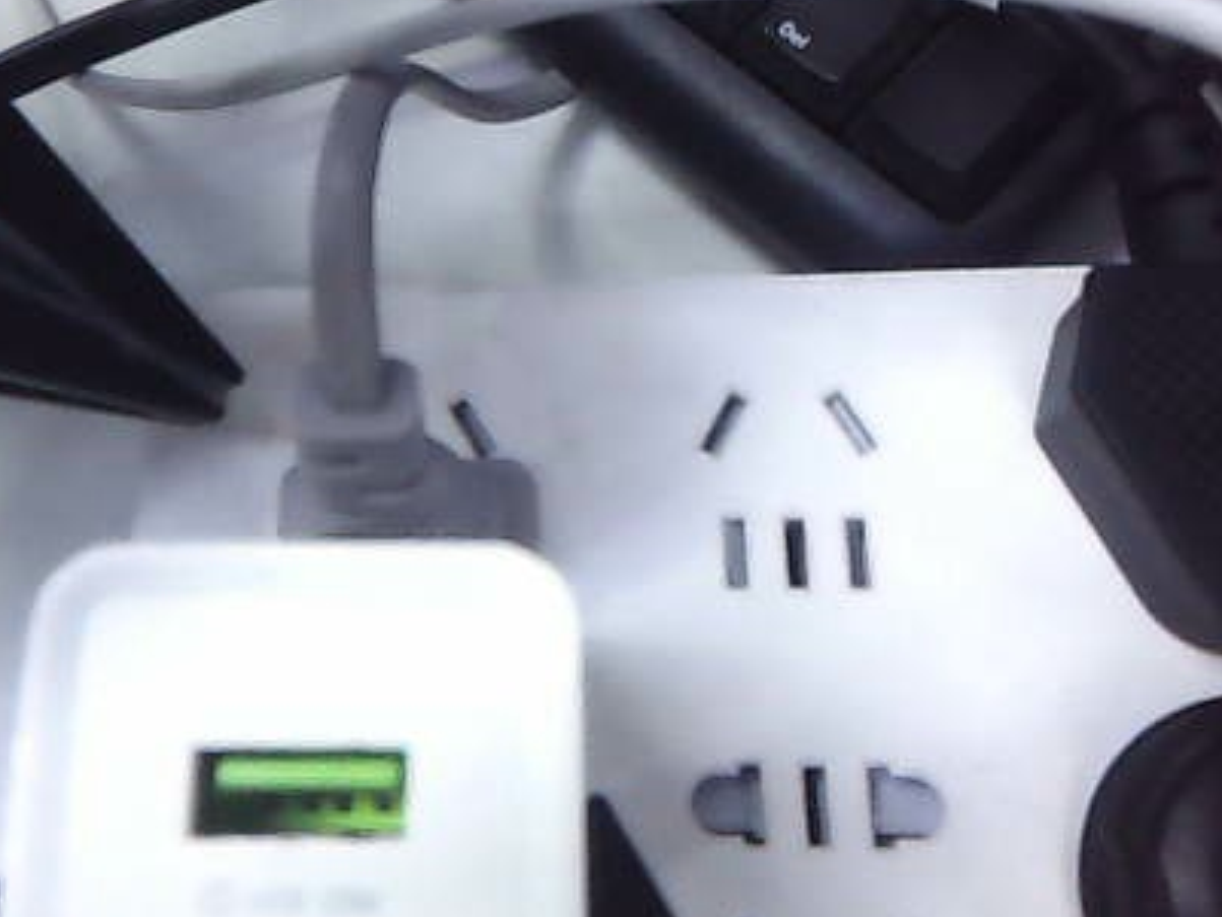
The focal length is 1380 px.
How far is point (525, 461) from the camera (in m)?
0.156
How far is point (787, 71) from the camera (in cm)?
18.0
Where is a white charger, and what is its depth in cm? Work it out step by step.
Position in the image: (281, 796)
Endpoints: (13, 782), (580, 782)
Apparent size = 580 - 13 = 567 px
Actual size ≈ 3.2 cm
Depth = focal length × actual size / apparent size = 1380 × 3.2 / 567 = 7.8 cm
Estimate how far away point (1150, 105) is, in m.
0.149
